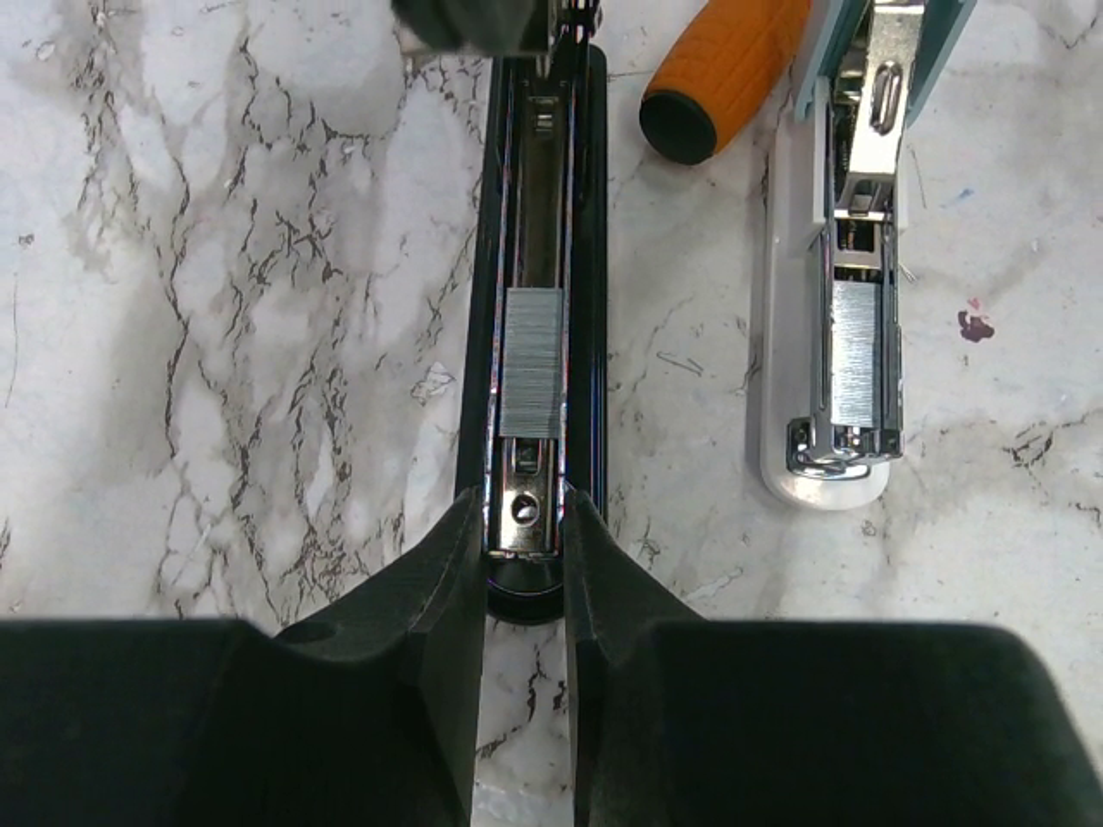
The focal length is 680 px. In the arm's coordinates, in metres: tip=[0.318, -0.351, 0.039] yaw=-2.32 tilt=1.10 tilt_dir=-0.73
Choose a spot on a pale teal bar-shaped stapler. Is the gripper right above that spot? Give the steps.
Pale teal bar-shaped stapler: pixel (871, 59)
Spot straight below the gripper: (526, 507)
Error right in the image ~ 0.075 m
Error up in the image ~ 0.091 m
Image right, in the arm's axes = (cos(yaw), sin(yaw)) = (cos(-2.32), sin(-2.32)) = (-0.681, -0.732)
Image up, in the arm's axes = (-sin(yaw), cos(yaw)) = (0.732, -0.681)
Move = error right * image right + error up * image up = 0.075 * (-0.681, -0.732) + 0.091 * (0.732, -0.681) = (0.016, -0.117) m
Goal = tip + move = (0.318, -0.351) + (0.016, -0.117) = (0.334, -0.468) m
Length of the move = sqrt(0.016**2 + (-0.117)**2) = 0.118 m
Lined up (within 0.02 m)? 0.118 >= 0.02, so no
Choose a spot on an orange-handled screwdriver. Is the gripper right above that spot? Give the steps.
Orange-handled screwdriver: pixel (726, 64)
Spot straight below the gripper: (526, 507)
Error right in the image ~ 0.049 m
Error up in the image ~ 0.104 m
Image right, in the arm's axes = (cos(yaw), sin(yaw)) = (cos(-2.32), sin(-2.32)) = (-0.681, -0.732)
Image up, in the arm's axes = (-sin(yaw), cos(yaw)) = (0.732, -0.681)
Move = error right * image right + error up * image up = 0.049 * (-0.681, -0.732) + 0.104 * (0.732, -0.681) = (0.043, -0.107) m
Goal = tip + move = (0.318, -0.351) + (0.043, -0.107) = (0.361, -0.458) m
Length of the move = sqrt(0.043**2 + (-0.107)**2) = 0.115 m
Lined up (within 0.02 m)? 0.115 >= 0.02, so no
